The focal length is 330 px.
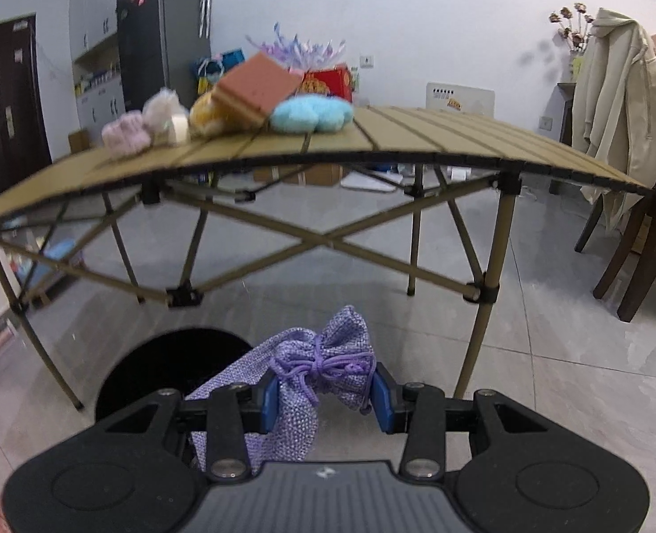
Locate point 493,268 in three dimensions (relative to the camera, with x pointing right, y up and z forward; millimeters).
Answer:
(201, 1, 370)

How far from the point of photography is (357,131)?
0.344 metres

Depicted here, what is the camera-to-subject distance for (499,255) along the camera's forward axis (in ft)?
1.176

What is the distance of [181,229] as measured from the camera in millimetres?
1388

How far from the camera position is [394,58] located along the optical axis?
5.861ft

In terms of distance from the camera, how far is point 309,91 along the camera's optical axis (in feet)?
5.450

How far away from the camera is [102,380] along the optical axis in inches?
25.57

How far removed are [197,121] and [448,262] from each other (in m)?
0.901

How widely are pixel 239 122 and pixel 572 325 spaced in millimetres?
945

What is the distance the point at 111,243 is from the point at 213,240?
0.587m

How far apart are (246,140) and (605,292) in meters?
1.138

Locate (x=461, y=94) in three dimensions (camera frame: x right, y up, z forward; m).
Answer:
(0.824, 1.083, 1.745)

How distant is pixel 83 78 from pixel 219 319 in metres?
3.494

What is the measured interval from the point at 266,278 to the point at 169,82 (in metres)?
1.798

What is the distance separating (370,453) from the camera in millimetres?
510

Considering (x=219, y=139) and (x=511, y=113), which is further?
(x=511, y=113)

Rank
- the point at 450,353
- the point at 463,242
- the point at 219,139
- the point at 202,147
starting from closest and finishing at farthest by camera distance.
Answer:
1. the point at 202,147
2. the point at 219,139
3. the point at 463,242
4. the point at 450,353

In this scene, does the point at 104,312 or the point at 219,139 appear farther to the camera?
the point at 104,312

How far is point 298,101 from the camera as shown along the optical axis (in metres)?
0.331

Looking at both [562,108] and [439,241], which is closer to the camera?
[439,241]

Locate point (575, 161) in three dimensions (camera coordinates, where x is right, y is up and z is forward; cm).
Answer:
(28.7, 13.0, 29.3)

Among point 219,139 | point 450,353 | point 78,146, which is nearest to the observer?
point 219,139

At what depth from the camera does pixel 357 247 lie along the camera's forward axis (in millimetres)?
361
